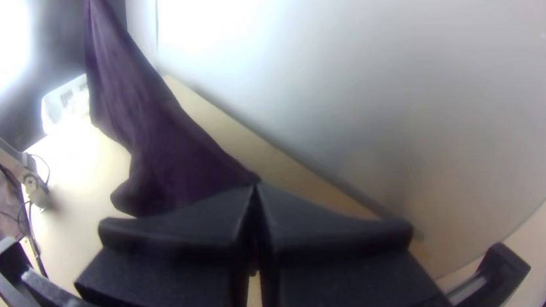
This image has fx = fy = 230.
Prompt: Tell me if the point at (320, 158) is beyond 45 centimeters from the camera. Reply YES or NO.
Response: YES.

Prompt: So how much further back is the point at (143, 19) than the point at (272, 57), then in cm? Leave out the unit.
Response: 41

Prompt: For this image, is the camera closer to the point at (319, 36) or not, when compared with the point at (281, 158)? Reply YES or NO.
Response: YES.

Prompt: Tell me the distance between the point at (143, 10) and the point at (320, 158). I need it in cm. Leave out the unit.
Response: 132

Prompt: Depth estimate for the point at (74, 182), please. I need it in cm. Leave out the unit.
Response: 45

